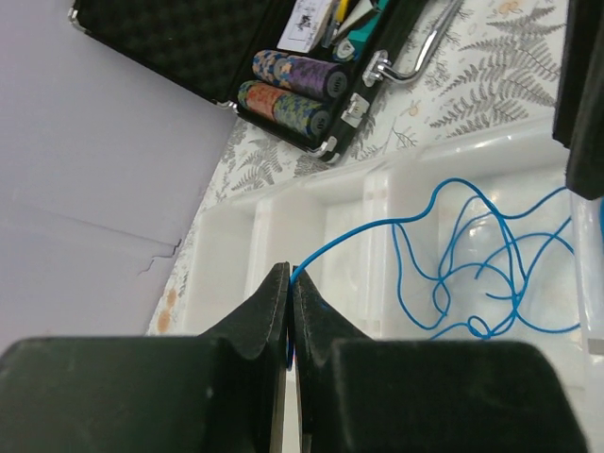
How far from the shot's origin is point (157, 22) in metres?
0.454

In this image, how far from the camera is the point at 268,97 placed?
17.33 inches

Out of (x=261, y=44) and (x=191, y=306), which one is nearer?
(x=191, y=306)

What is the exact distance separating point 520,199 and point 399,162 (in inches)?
3.54

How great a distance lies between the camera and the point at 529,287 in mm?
245

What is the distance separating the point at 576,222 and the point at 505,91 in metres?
0.162

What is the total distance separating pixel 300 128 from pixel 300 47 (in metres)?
0.130

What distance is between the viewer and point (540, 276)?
0.796ft

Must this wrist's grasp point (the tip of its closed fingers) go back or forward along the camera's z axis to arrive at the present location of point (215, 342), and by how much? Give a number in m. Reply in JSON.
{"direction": "back", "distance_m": 0.115}

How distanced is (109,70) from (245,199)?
0.252 metres

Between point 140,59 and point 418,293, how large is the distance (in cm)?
43.2

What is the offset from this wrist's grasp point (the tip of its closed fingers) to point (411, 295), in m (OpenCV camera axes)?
(0.081, 0.027, 0.103)

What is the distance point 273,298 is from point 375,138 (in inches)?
11.91

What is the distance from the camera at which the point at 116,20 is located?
0.435 metres

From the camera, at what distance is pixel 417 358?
3.3 centimetres

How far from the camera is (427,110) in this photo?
33.7 centimetres

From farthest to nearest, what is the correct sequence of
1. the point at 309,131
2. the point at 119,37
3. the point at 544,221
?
1. the point at 119,37
2. the point at 309,131
3. the point at 544,221

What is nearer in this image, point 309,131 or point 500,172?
point 500,172

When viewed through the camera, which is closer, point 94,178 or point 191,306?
point 191,306

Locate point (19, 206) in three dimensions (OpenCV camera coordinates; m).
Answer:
(-0.353, -0.031, 0.469)

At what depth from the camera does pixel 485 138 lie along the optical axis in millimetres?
250

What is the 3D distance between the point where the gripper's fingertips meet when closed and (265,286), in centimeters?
3.4

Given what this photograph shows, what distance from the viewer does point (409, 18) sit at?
1.174ft

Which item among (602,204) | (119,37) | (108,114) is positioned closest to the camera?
(602,204)

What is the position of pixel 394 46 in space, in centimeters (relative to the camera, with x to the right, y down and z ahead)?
(9.9, -18.1, 36.2)

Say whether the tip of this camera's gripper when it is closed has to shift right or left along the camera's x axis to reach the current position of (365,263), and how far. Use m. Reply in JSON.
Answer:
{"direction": "right", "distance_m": 0.049}

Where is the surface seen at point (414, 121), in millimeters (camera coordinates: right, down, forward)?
(112, -101, 344)
